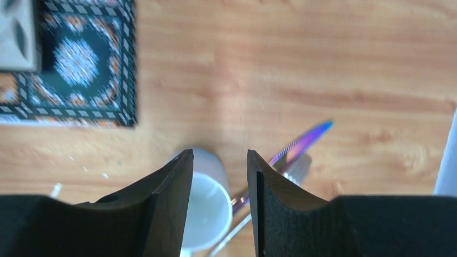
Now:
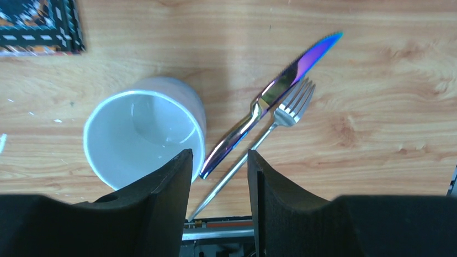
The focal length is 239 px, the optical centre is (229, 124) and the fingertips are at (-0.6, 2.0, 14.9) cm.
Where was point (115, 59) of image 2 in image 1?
[159, 132]
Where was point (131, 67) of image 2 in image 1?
[170, 138]
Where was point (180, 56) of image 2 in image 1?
[209, 132]
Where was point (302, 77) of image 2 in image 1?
[301, 152]
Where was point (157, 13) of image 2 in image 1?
[196, 101]
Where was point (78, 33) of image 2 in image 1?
[135, 113]
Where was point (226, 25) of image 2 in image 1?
[246, 112]
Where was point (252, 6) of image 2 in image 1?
[267, 100]
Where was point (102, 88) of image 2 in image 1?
[145, 152]
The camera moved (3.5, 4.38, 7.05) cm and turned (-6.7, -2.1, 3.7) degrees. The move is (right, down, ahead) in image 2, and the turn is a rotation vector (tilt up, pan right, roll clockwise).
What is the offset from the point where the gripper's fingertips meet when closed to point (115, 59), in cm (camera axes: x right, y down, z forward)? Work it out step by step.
In image 1: (159, 132)
Lens distortion: small
Without the rotation = (159, 132) rotated by (6.7, 2.1, -3.7) degrees = (168, 108)
Shift in x = 168 - 115 = 53 px
Pixels from centre = 168 - 229 = -61 px
Depth = (focal length × move right - pixels from centre × move ahead) / shift = (239 × 3.5 - (-61) × 7.05) / 53 = (836.5 - (-430.05)) / 53 = 1266.55 / 53 = 23.9 cm
Right of the camera = (x - centre x) × depth / focal length = (115 - 229) × 23.9 / 239 = -11.4 cm
Down from the camera = (y - centre y) × depth / focal length = (59 - 124) × 23.9 / 239 = -6.5 cm
From the fingertips = (right, down, depth) - fingertips = (-11.4, -6.5, 23.9) - (-0.6, 2.0, 14.9) = (-10.8, -8.5, 9.0) cm
Between the fingers? no
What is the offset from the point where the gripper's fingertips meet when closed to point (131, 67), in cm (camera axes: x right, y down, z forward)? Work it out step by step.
In image 1: (170, 138)
Lens distortion: small
Without the rotation = (170, 138) rotated by (6.7, 2.1, -3.7) degrees = (179, 114)
Shift in x = 179 - 131 = 48 px
Pixels from centre = 179 - 229 = -50 px
Depth = (focal length × move right - pixels from centre × move ahead) / shift = (239 × 3.5 - (-50) × 7.05) / 48 = (836.5 - (-352.5)) / 48 = 1189 / 48 = 24.8 cm
Right of the camera ≈ -10.3 cm
Down from the camera ≈ -6.0 cm
From the fingertips = (right, down, depth) - fingertips = (-10.3, -6.0, 24.8) - (-0.6, 2.0, 14.9) = (-9.7, -8.0, 9.9) cm
Between the fingers? no
